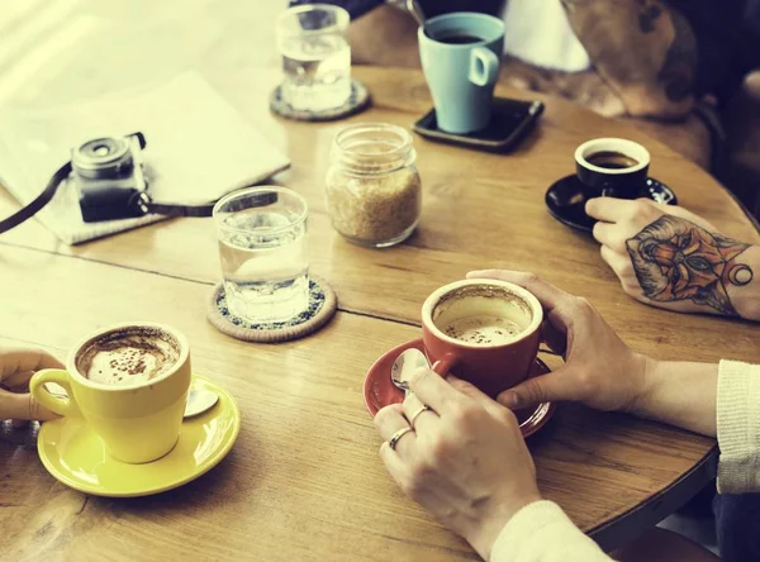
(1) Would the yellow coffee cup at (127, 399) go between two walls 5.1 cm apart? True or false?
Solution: False.
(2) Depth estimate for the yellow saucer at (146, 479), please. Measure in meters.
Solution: 1.034 m.
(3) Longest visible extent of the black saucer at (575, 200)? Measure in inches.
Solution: Approximately 4.8 in.
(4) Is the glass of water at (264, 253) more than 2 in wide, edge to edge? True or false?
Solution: True.
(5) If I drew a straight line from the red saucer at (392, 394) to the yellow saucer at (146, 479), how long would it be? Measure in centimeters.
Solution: I get 20.3 cm.
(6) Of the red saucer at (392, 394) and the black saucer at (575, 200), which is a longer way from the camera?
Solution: the black saucer
